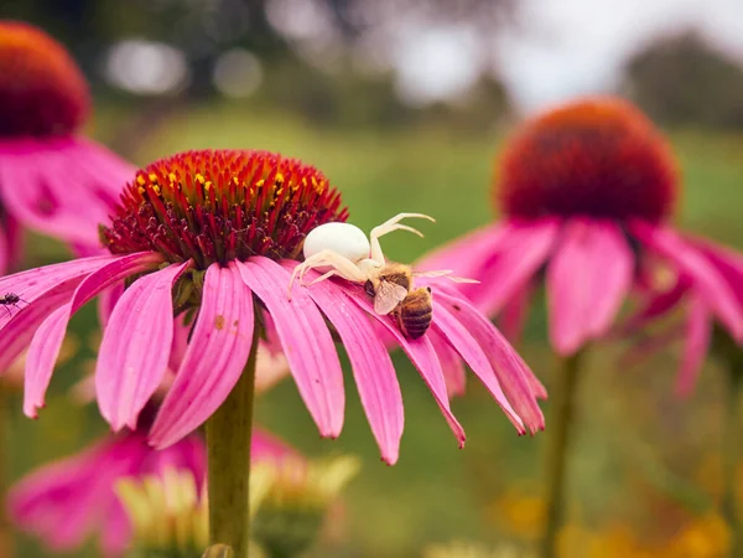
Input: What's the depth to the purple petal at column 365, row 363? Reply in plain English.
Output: The depth is 0.135 meters.
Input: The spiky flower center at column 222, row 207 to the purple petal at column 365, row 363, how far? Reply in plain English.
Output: The distance is about 0.033 meters.
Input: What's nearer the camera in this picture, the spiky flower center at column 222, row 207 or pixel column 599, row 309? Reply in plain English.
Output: The spiky flower center at column 222, row 207, by the look of it.
